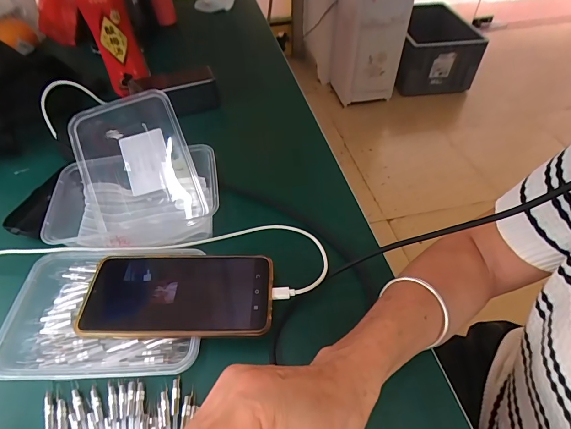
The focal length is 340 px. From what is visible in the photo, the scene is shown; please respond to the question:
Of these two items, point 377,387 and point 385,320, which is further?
point 385,320

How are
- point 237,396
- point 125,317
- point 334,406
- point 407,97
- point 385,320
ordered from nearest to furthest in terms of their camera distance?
point 237,396
point 334,406
point 385,320
point 125,317
point 407,97

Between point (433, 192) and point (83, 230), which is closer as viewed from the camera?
point (83, 230)

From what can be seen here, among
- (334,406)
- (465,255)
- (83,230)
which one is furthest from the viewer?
(83,230)

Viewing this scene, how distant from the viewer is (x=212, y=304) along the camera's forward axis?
299 mm

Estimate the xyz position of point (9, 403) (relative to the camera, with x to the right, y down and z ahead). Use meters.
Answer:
(-0.254, 0.174, 0.314)

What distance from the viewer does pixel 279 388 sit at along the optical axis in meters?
0.18

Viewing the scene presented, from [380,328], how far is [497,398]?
23.2 cm

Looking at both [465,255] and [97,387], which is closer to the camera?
[97,387]

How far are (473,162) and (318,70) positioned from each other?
1162 millimetres

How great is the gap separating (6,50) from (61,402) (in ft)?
2.00

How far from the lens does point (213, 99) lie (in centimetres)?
59.5

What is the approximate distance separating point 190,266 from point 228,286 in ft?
0.15

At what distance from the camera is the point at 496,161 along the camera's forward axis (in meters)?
1.67

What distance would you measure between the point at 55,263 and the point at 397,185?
139.0 cm

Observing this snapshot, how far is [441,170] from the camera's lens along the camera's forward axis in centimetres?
161.7

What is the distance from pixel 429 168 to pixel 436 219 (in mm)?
343

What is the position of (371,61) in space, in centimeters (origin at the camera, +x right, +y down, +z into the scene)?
(45.2, -80.2, 178.8)

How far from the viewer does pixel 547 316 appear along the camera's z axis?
0.916 ft

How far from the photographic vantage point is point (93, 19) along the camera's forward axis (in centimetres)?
51.1

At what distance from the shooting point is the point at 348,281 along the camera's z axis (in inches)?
14.26

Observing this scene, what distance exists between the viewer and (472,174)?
157.2cm

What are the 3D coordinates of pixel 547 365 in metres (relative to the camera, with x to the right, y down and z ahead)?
(0.197, 0.114, 0.256)
